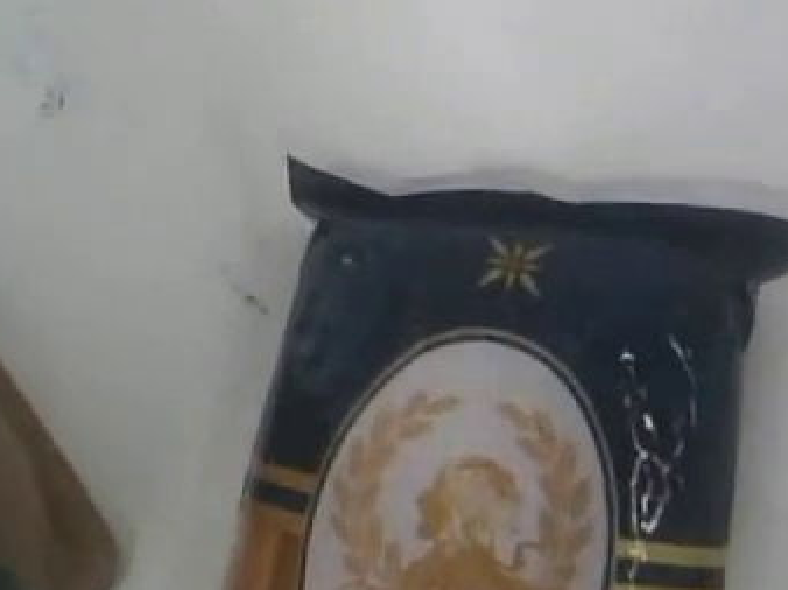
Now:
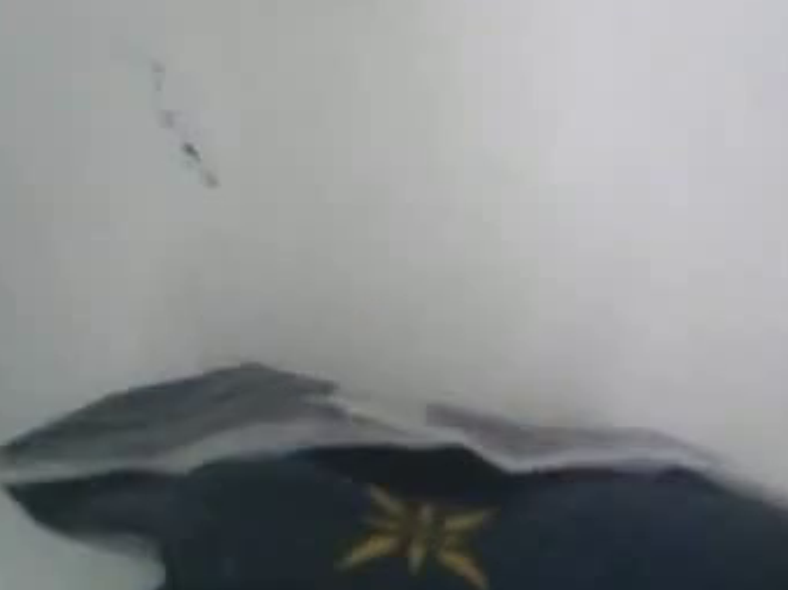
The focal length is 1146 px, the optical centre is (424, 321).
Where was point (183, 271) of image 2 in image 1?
[253, 367]
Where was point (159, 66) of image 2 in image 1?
[218, 258]
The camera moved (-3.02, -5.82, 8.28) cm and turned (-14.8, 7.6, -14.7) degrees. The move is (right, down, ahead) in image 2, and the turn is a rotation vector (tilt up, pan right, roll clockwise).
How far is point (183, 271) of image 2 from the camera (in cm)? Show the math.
Same point in image 1: (253, 367)
Lens distortion: small
With the camera's turn undone = (253, 367) rotated by (14.8, -7.6, 14.7) degrees = (120, -2)
Disparity in y = -2 − 271 = -273 px
Pixels from centre = -2 − 321 = -323 px
Depth = (focal length × move down − pixels from centre × move ahead) / disparity = (1146 × (-5.82) − (-323) × 8.28) / (-273) = (-6669.72 − (-2674.44)) / (-273) = -3995.28 / (-273) = 14.6 cm
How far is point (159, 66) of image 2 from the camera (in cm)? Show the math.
Same point in image 1: (218, 258)
Lens distortion: small
With the camera's turn undone = (218, 258) rotated by (14.8, -7.6, 14.7) degrees = (106, -132)
Disparity in y = -132 − 66 = -198 px
Pixels from centre = -132 − 321 = -453 px
Depth = (focal length × move down − pixels from centre × move ahead) / disparity = (1146 × (-5.82) − (-453) × 8.28) / (-198) = (-6669.72 − (-3750.84)) / (-198) = -2918.88 / (-198) = 14.7 cm
